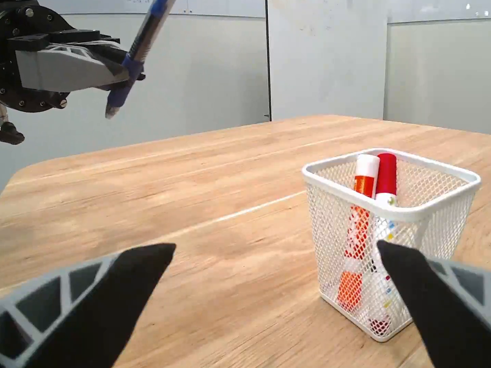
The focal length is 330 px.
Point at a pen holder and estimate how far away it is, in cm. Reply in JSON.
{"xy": [357, 270], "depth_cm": 21.7}
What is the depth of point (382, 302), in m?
0.21
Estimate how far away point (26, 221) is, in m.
0.41
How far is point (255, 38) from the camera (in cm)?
230.1
